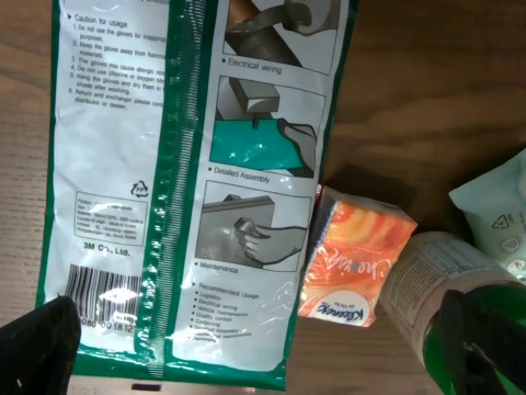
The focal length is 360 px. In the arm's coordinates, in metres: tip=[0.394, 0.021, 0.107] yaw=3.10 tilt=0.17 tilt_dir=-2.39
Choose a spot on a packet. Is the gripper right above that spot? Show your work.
Packet: at (181, 188)
Going straight down, the gripper lands at: (233, 218)
Error right in the picture ≈ -0.025 m
Error up in the picture ≈ 0.014 m
Picture right, in the arm's axes = (cos(yaw), sin(yaw)) = (cos(3.10), sin(3.10)) = (-0.999, 0.042)
Picture up, in the arm's axes = (-sin(yaw), cos(yaw)) = (-0.042, -0.999)
Move = error right × picture right + error up × picture up = -0.025 × (-0.999, 0.042) + 0.014 × (-0.042, -0.999) = (0.024, -0.015) m
New position = tip + move = (0.394, 0.021) + (0.024, -0.015) = (0.418, 0.006) m
Distance to move = √(0.024² + (-0.015)²) = 0.028 m
Lined up (within 0.02 m)? 0.028 ≥ 0.02, so no
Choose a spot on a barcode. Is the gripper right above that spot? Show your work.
Barcode: at (103, 291)
Going straight down, the gripper lands at: (233, 218)
Error right in the picture ≈ -0.065 m
Error up in the picture ≈ -0.039 m
Picture right, in the arm's axes = (cos(yaw), sin(yaw)) = (cos(3.10), sin(3.10)) = (-0.999, 0.042)
Picture up, in the arm's axes = (-sin(yaw), cos(yaw)) = (-0.042, -0.999)
Move = error right × picture right + error up × picture up = -0.065 × (-0.999, 0.042) + (-0.039) × (-0.042, -0.999) = (0.067, 0.036) m
New position = tip + move = (0.394, 0.021) + (0.067, 0.036) = (0.461, 0.057) m
Distance to move = √(0.067² + 0.036²) = 0.076 m
Lined up (within 0.02 m)? 0.076 ≥ 0.02, so no
